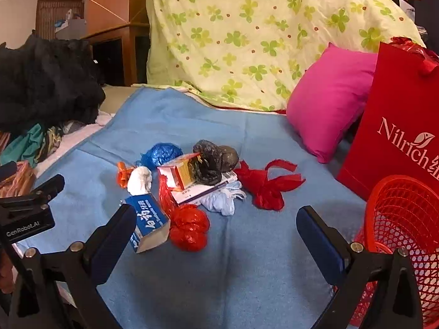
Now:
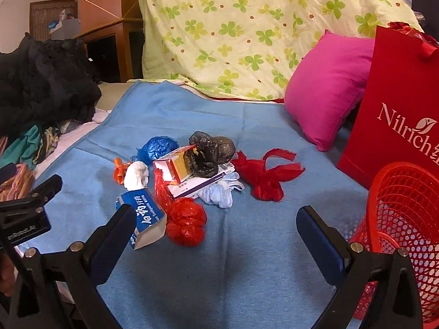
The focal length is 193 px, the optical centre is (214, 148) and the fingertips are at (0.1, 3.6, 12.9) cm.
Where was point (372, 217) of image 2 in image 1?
[369, 227]
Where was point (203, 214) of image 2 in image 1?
[206, 221]
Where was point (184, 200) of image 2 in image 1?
[188, 207]
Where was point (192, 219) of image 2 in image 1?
[195, 225]
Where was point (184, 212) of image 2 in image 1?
[188, 218]
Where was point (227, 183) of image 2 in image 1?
[230, 191]
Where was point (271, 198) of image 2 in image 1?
[272, 207]
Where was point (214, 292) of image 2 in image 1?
[214, 297]
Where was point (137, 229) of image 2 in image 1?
[140, 232]
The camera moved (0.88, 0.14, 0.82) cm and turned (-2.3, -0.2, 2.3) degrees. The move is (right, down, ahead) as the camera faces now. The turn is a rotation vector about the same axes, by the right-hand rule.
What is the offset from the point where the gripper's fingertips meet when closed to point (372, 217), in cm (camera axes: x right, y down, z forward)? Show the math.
In image 1: (369, 227)
Lens distortion: too large to triangulate
Depth by eye ≈ 12.7 cm
Right of the camera ≈ 14.9 cm
Down from the camera ≈ 6.4 cm
From the fingertips = (right, down, depth) − fingertips = (14.9, 6.4, 12.7) − (0.1, 3.6, 12.9) = (14.8, 2.8, -0.2) cm
Between the fingers? no
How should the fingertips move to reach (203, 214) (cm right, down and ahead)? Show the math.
In image 1: (206, 221)
Lens distortion: small
With the camera's turn undone = (206, 221) rotated by (2.3, 0.2, -2.3) degrees = (210, 213)
Disparity in x = 210 − 203 = 7 px, too small to triangulate
Depth by eye ≈ 26.1 cm
Right of the camera ≈ -1.6 cm
Down from the camera ≈ 9.3 cm
From the fingertips = (right, down, depth) − fingertips = (-1.6, 9.3, 26.1) − (0.1, 3.6, 12.9) = (-1.7, 5.7, 13.2) cm
Between the fingers? no
